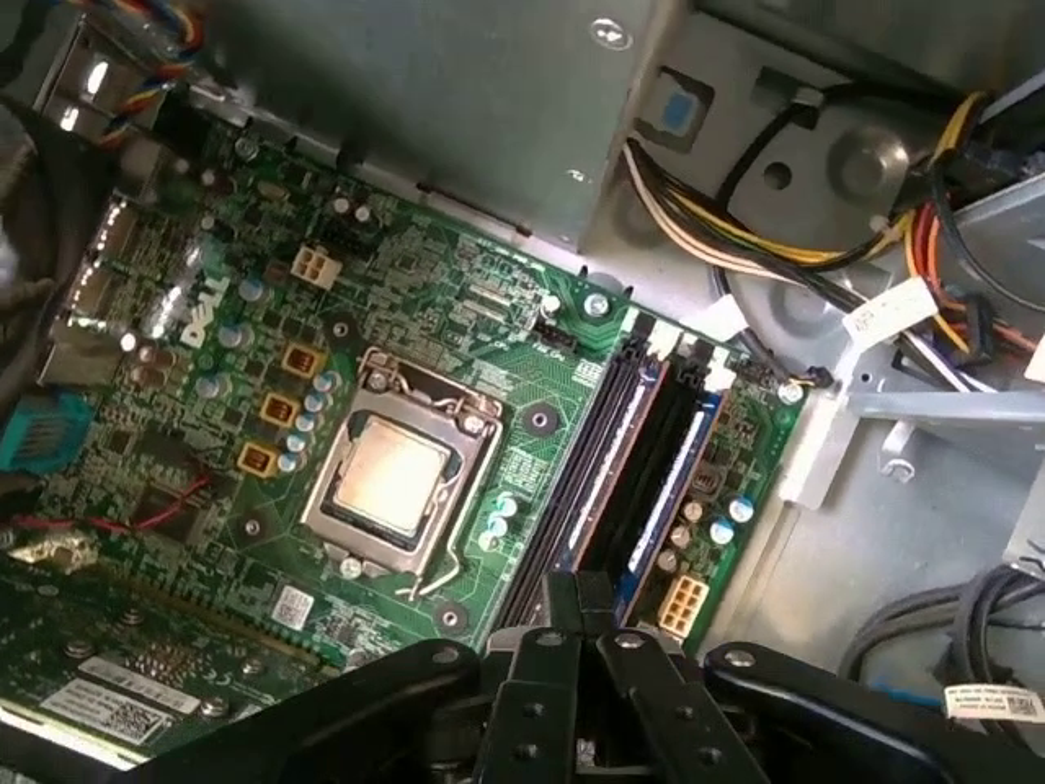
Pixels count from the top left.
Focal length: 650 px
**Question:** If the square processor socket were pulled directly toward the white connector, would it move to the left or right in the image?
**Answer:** right

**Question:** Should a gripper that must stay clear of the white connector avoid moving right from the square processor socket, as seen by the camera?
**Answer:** yes

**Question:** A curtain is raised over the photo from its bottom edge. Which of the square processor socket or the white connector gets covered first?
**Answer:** the white connector

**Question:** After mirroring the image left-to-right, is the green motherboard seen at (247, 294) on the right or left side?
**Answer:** right

